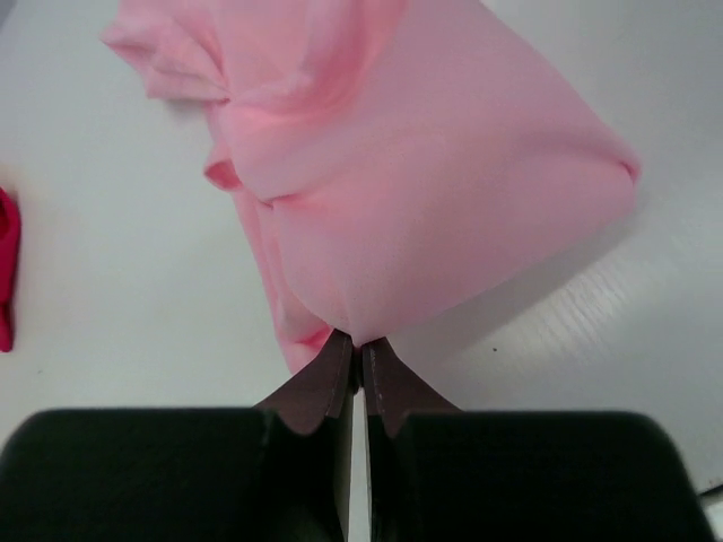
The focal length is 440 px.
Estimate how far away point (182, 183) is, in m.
0.303
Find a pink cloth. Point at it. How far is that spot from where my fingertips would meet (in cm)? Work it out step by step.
Where the fingertips would meet: at (358, 329), depth ≈ 14.9 cm
Pink cloth: at (429, 215), depth ≈ 15.0 cm
Forward = object depth − fingertip depth = 15.0 − 14.9 = 0.1 cm
Right of the fingertips ≈ 2.4 cm
Down from the fingertips ≈ -3.8 cm
Straight-line distance = √(forward² + right² + down²) = √(0.1² + 2.4² + (-3.8)²) = 4.5 cm
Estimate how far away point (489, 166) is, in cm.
14.9
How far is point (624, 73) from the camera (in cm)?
17.0
